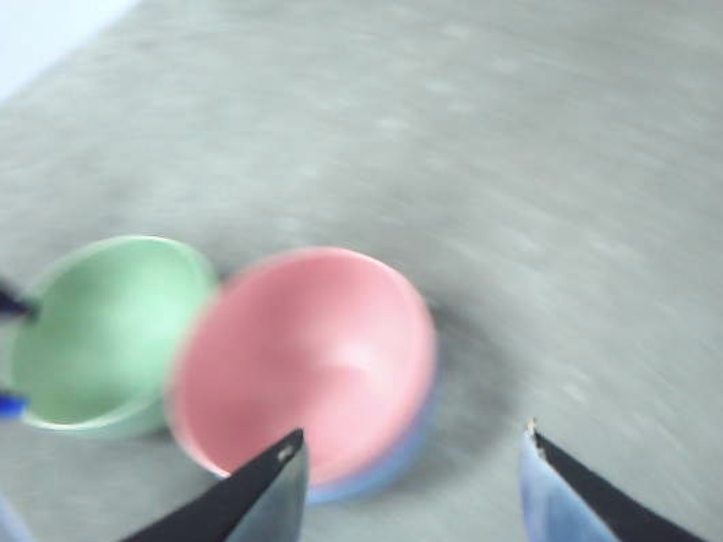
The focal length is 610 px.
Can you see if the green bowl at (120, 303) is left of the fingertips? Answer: yes
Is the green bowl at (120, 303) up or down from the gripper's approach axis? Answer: down
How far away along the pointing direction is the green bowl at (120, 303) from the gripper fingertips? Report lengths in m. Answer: ~0.351 m
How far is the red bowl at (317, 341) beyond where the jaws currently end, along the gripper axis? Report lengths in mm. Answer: ~286 mm
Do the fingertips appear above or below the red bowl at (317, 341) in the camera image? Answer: below
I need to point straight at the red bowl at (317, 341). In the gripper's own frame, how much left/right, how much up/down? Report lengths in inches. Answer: left: 2.7 in and down: 3.6 in
